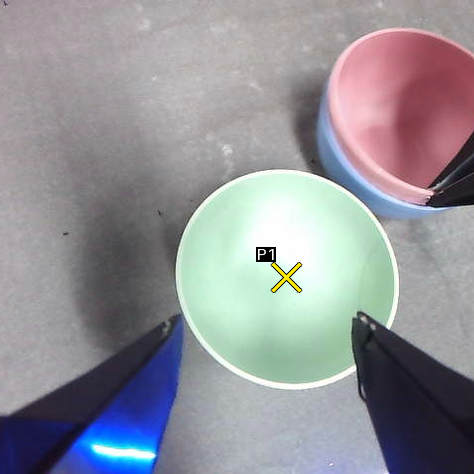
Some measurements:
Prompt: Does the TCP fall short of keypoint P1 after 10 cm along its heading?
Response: yes

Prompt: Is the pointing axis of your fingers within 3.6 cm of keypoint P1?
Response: no

